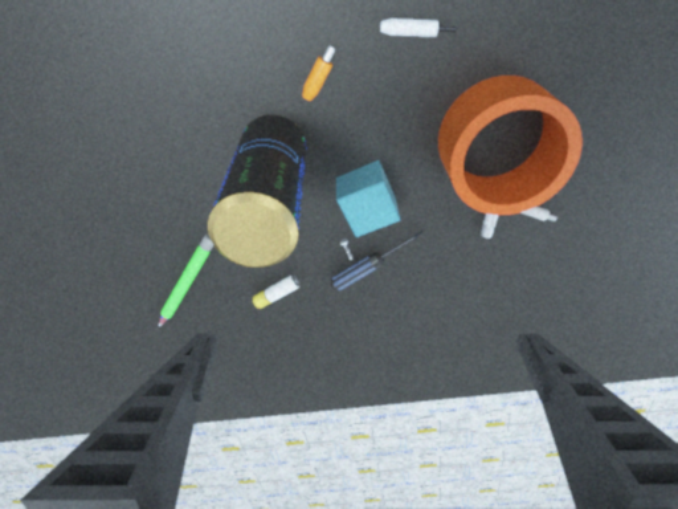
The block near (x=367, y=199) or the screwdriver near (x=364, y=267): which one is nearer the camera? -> the block
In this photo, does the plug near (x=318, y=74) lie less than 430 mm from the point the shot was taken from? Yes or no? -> yes
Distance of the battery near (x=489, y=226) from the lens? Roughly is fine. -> 42 cm
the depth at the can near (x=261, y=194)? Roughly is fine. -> 26 cm
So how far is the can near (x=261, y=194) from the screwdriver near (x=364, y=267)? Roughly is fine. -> 20 cm
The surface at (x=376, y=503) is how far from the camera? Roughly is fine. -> 206 cm
